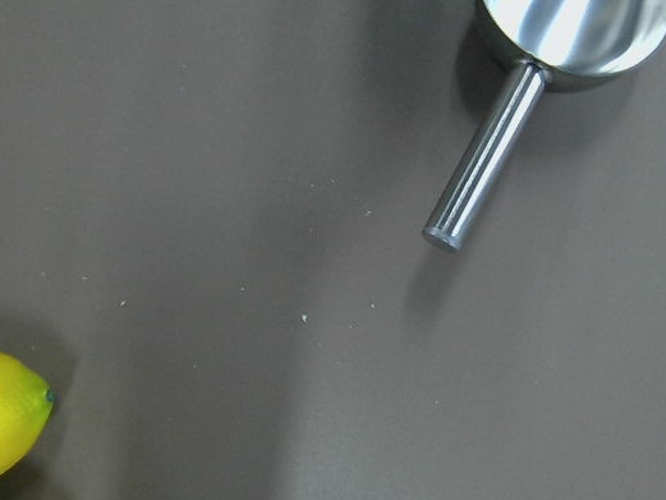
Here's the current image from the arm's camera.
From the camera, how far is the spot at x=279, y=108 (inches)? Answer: approx. 12.7 in
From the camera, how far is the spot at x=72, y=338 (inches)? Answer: approx. 12.7 in
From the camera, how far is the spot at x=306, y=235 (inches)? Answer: approx. 12.6 in
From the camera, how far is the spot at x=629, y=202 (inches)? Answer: approx. 12.4 in
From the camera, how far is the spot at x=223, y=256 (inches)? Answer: approx. 12.6 in
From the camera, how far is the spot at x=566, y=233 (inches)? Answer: approx. 12.4 in
